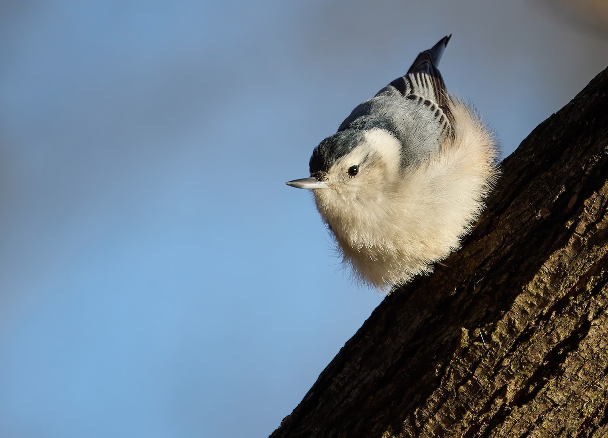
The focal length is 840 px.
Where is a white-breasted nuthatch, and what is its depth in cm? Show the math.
Position in the image: (403, 176)
Edge pixels: (361, 278), (450, 35)
Size in pixels = sqrt((450 - 361)^2 + (278 - 35)^2) = 259 px
Real size: about 10.5 cm
Distance from the camera = focal length * real size / size in pixels = 840 * 10.5 / 259 = 34.1 cm
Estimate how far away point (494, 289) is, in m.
0.303
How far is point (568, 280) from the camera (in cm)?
28.9
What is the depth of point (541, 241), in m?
0.297
